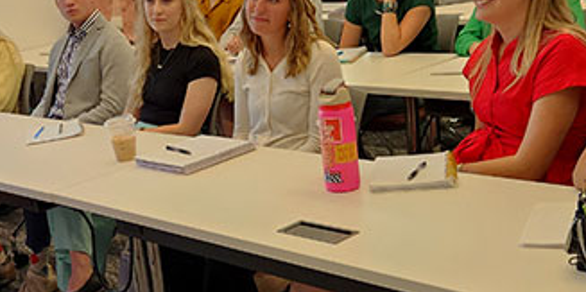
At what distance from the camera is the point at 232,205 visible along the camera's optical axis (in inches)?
77.8

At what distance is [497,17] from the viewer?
2.21 meters

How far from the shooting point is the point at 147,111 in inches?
127

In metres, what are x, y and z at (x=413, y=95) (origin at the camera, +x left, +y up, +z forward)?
(-0.43, 0.19, 3.15)

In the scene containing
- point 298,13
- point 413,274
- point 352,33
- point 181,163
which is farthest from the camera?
point 352,33

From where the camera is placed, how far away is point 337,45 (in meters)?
4.30

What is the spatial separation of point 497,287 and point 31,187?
53.7 inches

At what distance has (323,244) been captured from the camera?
1.69m

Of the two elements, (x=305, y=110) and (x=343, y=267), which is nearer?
(x=343, y=267)

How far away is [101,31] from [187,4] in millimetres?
581

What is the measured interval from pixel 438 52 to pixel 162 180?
2.02 meters

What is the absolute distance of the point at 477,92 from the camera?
2383mm

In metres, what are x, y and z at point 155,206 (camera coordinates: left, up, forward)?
(0.33, -0.15, 2.01)

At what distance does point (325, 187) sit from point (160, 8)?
51.0 inches

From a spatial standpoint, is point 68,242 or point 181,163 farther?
point 68,242

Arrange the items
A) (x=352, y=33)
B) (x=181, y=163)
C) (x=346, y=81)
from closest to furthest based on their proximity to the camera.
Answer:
1. (x=181, y=163)
2. (x=346, y=81)
3. (x=352, y=33)

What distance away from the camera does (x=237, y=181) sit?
84.7 inches

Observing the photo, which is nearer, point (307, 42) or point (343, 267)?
point (343, 267)

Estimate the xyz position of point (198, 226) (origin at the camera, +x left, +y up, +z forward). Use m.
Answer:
(0.21, -0.18, 1.85)

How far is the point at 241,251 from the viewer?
180 cm

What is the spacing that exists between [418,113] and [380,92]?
419mm

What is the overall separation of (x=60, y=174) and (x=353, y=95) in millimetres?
969

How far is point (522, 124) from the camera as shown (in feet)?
7.37
